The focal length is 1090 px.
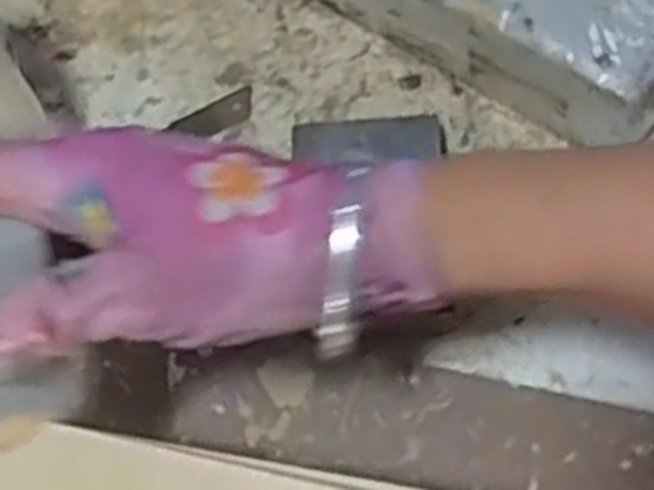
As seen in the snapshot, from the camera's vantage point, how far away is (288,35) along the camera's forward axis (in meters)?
0.564

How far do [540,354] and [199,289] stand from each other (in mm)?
223

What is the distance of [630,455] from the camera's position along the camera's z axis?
0.445 metres

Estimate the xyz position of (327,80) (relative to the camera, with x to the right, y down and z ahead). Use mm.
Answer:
(0, -84, 551)

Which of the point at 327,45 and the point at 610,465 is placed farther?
the point at 327,45

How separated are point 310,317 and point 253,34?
0.944 ft

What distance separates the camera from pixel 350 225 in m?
0.309

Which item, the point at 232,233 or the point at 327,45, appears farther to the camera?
the point at 327,45

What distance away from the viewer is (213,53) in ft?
1.853

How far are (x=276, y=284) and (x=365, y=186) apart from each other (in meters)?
0.038

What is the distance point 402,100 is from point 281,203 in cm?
24.8

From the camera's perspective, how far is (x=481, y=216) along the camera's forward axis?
30.6 centimetres

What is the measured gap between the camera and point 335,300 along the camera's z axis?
31.0cm

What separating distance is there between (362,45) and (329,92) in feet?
0.105

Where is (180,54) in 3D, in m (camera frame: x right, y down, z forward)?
(-0.076, -0.099, 0.568)

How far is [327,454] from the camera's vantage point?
457mm

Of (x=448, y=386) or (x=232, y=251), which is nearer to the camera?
(x=232, y=251)

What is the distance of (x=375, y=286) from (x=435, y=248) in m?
0.020

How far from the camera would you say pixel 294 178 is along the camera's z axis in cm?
31.5

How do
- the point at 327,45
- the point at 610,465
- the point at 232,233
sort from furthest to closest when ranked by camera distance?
the point at 327,45 → the point at 610,465 → the point at 232,233

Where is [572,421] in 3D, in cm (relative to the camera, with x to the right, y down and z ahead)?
(10.2, 7.3, 45.2)

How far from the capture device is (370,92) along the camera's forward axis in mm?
546

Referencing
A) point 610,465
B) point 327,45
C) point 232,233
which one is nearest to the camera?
point 232,233
